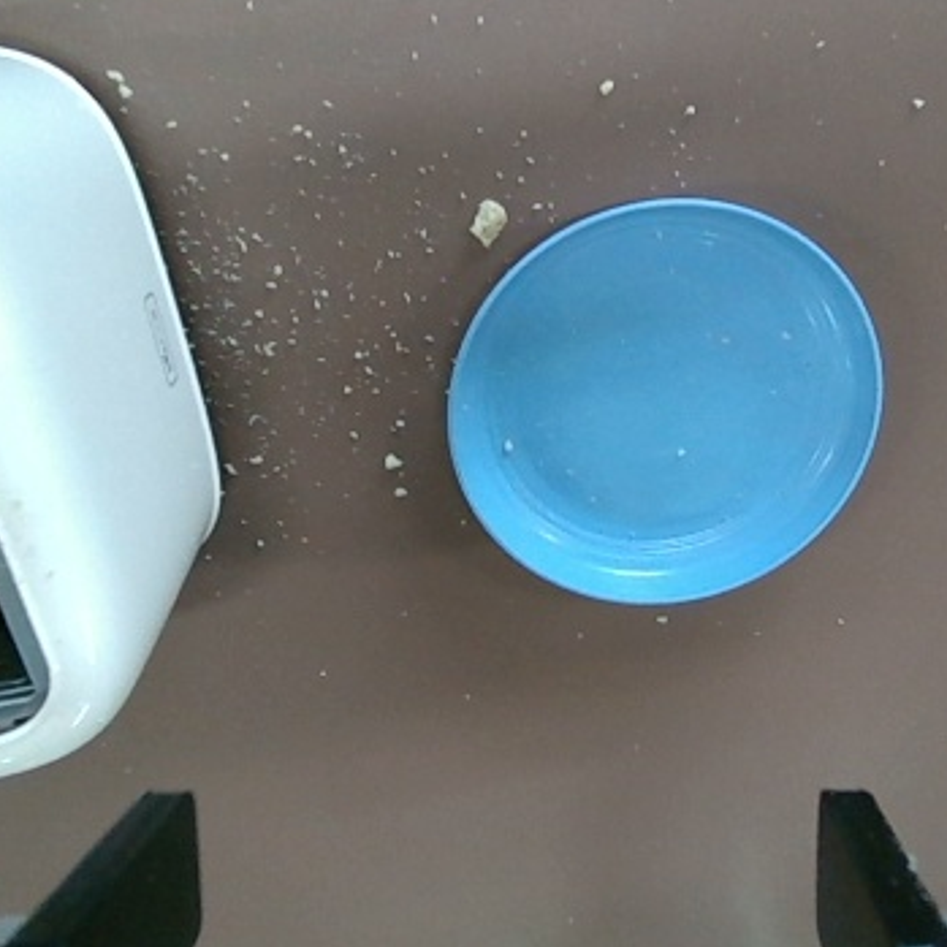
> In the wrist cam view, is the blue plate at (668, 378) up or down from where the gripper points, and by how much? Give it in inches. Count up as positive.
+2.0
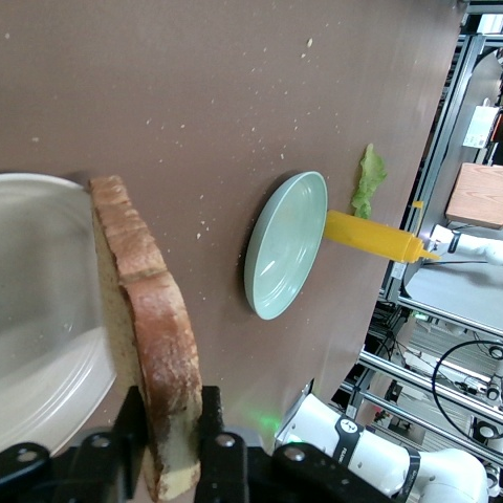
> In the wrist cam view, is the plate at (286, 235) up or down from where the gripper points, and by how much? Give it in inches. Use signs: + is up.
+2.2
